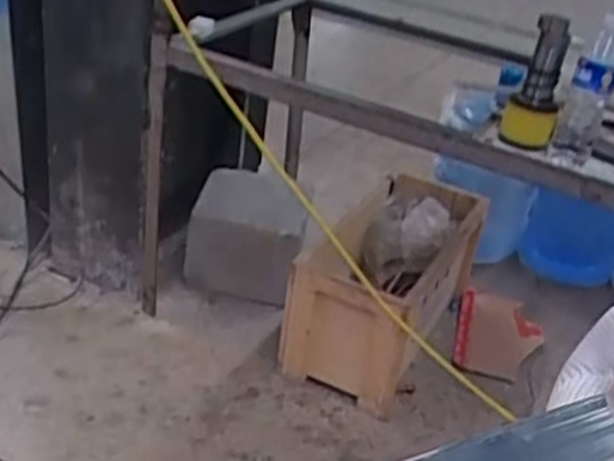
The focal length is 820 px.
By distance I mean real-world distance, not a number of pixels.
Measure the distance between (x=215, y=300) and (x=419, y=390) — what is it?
531 mm

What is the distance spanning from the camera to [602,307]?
7.850ft

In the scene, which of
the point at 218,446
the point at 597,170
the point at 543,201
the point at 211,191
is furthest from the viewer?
the point at 543,201

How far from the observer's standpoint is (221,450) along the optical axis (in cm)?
153.2

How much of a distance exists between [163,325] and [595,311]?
122.1cm

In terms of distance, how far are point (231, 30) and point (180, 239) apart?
61.1 centimetres

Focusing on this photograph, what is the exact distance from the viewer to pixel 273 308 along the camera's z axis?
2.015 meters

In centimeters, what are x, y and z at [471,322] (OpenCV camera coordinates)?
(42.4, 23.8, 210.8)

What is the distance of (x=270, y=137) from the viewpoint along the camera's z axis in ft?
7.670

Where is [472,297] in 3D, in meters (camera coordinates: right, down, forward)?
(0.440, 0.177, 2.169)

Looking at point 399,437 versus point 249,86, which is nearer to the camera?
point 399,437

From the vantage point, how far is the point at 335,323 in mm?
1670

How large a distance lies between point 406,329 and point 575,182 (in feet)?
1.383

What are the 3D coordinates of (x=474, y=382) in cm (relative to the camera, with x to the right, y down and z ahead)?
(37.0, 33.8, 180.4)

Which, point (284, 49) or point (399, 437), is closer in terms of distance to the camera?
point (399, 437)

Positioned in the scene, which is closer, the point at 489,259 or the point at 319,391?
the point at 319,391

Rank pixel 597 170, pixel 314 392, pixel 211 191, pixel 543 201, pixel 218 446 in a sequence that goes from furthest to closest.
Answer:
1. pixel 543 201
2. pixel 211 191
3. pixel 314 392
4. pixel 218 446
5. pixel 597 170

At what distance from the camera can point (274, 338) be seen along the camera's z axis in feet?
6.129

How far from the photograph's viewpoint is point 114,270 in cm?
198.3

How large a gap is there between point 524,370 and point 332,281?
21.90 inches

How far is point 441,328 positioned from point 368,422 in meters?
0.455

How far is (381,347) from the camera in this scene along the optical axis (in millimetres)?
1641

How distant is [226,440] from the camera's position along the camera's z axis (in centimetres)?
155.6
